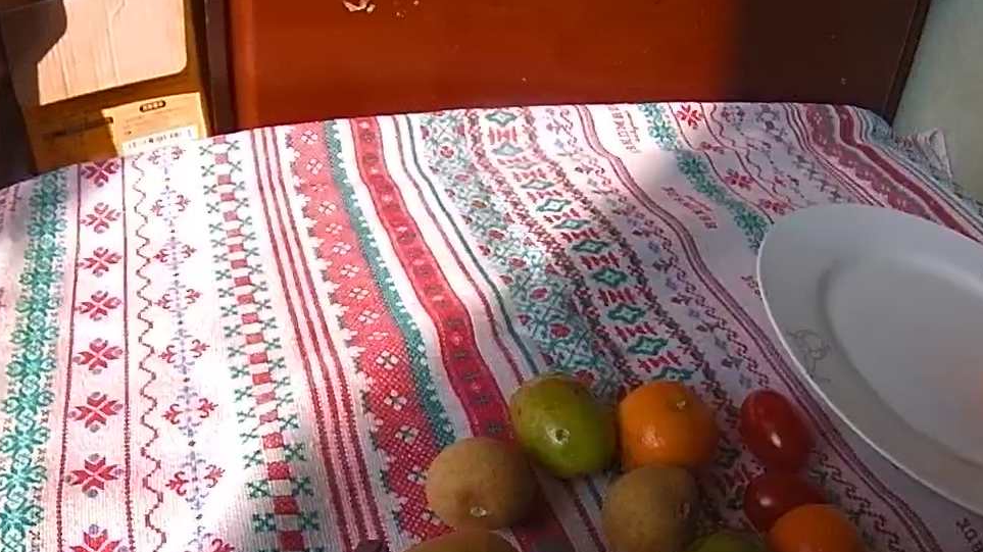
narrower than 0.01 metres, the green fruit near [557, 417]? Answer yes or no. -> No.
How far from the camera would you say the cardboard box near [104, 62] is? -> 0.419 metres.
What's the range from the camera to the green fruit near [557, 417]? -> 0.219 metres.
